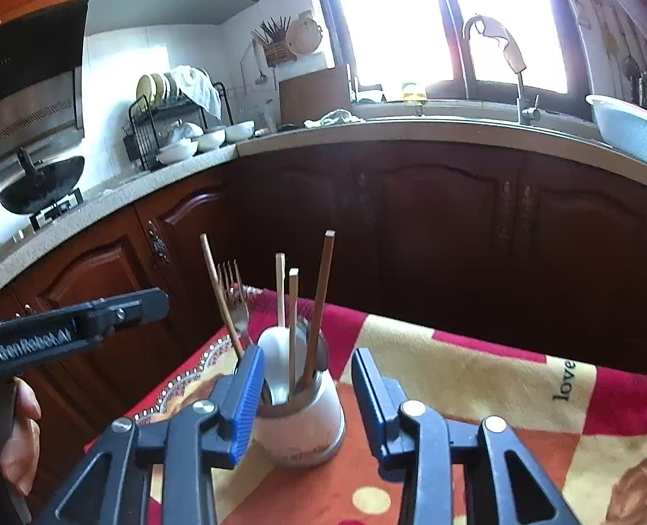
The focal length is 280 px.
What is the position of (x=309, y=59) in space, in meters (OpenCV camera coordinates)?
(-0.046, -0.981, 1.083)

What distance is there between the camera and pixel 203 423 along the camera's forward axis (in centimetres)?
6.5

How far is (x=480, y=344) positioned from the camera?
11.74 inches

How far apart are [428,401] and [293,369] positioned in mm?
188

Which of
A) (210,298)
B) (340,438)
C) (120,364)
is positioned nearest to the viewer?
(340,438)

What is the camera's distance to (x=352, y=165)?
26.98 inches

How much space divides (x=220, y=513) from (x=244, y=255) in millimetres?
857

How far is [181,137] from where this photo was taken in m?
0.998

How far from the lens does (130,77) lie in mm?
857

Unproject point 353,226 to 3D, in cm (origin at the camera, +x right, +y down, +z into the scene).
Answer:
(8.4, -10.1, 77.5)

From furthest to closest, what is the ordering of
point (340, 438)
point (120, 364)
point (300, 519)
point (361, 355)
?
point (120, 364), point (340, 438), point (300, 519), point (361, 355)

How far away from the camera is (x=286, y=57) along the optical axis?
3.550ft

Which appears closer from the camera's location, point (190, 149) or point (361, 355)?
point (361, 355)

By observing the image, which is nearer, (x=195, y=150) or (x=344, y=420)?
(x=344, y=420)

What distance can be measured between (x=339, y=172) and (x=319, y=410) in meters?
0.618

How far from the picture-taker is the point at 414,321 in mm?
802

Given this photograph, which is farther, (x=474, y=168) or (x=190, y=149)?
(x=190, y=149)

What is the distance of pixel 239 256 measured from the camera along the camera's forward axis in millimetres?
957

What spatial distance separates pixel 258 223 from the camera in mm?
967

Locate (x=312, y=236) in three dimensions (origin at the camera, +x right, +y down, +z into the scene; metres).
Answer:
(-0.034, -0.082, 0.872)

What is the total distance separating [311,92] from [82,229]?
3.628 ft

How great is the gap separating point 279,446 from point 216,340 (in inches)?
11.48

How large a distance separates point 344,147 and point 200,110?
102.9 centimetres
